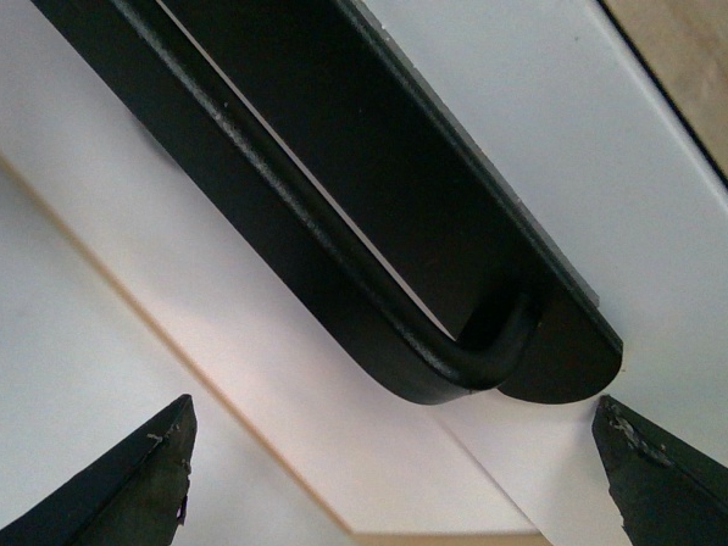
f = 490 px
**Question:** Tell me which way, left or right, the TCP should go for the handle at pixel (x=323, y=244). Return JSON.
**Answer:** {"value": "left"}

